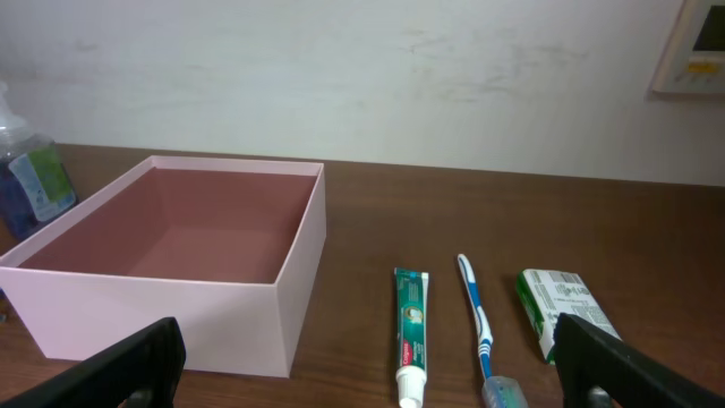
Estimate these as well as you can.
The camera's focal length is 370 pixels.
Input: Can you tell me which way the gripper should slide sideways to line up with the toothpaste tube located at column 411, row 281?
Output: right
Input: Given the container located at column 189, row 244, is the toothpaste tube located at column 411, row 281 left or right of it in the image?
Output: right
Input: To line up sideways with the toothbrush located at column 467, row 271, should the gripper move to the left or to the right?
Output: right
